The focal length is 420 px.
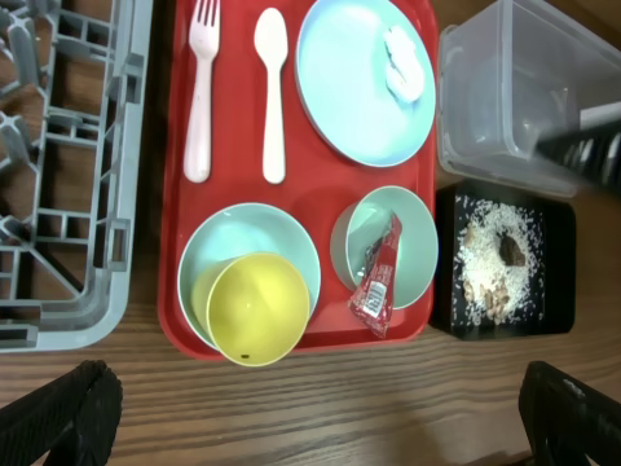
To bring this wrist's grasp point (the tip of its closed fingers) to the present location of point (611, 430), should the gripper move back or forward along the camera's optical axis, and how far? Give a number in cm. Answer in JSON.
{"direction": "back", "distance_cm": 3.1}

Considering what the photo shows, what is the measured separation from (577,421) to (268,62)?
14.65 inches

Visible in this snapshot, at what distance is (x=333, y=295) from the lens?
41.8 centimetres

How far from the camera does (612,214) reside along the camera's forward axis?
2.392 ft

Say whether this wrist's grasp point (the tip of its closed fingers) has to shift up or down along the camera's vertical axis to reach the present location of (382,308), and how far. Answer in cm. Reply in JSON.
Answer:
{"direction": "down", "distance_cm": 3.6}

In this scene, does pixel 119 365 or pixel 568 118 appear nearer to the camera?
pixel 119 365

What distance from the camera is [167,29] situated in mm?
346

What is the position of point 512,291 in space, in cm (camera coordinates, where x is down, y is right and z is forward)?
(8.1, 28.0, 57.1)

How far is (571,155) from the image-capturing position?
268mm

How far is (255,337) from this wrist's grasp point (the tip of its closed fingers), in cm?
21.1

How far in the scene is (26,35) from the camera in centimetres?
22.3

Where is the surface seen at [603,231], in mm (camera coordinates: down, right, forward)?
(-3, 511, 712)

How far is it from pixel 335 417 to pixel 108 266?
28.0 centimetres

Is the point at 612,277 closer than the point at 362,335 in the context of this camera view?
No

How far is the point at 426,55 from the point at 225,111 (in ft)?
0.825

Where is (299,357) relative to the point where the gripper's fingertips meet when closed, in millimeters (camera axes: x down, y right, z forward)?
(85, -12, 305)

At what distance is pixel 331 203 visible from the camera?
42.2cm

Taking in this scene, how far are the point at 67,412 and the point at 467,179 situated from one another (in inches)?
20.81

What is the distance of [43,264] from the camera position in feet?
0.939

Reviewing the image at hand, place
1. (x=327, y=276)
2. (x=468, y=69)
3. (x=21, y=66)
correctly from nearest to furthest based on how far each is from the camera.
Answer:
(x=21, y=66)
(x=327, y=276)
(x=468, y=69)

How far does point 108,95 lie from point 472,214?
1.409ft

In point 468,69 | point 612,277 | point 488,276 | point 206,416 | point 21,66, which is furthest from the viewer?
point 612,277

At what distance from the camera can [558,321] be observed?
597mm

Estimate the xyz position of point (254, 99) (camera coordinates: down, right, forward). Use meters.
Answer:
(-0.122, -0.051, 0.382)

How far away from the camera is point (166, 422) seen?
33.6cm

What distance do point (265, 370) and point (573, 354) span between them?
0.537 metres
